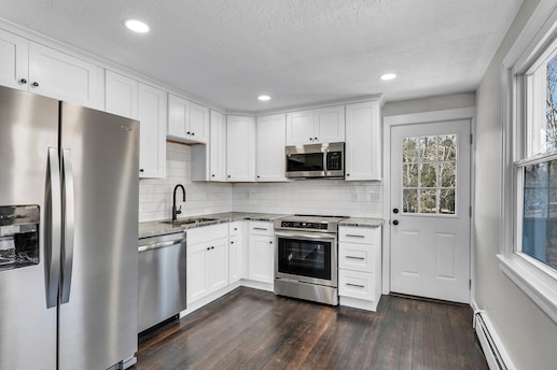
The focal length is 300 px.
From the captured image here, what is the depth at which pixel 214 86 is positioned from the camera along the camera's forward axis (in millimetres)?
3213

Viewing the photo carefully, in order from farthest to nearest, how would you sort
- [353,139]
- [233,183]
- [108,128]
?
[233,183] > [353,139] > [108,128]

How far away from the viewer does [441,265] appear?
347 cm

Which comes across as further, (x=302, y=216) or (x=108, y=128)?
(x=302, y=216)

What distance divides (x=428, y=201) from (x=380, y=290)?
1.20 meters

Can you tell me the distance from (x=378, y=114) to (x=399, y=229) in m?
1.40

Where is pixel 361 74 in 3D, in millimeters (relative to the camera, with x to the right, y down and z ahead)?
(778, -1036, 2878)

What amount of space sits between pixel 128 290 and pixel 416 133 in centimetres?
338

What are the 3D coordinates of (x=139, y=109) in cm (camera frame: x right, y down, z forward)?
(-132, -72, 287)

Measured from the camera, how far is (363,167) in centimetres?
359

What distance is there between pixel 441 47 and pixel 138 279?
299 centimetres

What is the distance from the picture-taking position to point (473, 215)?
129 inches

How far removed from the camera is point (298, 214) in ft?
13.8

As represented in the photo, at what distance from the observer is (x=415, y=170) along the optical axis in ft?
11.9

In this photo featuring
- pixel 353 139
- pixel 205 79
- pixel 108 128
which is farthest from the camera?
pixel 353 139

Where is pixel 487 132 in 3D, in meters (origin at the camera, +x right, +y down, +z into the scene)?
(1.80, -0.45, 2.64)

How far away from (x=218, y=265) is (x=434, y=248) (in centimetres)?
251

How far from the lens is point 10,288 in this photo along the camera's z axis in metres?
1.54

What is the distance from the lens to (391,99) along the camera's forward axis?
3.66 m

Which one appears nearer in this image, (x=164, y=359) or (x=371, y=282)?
(x=164, y=359)

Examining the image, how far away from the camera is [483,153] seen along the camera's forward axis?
110 inches

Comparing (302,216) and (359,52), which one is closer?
(359,52)

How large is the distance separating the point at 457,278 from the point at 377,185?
1.35 m
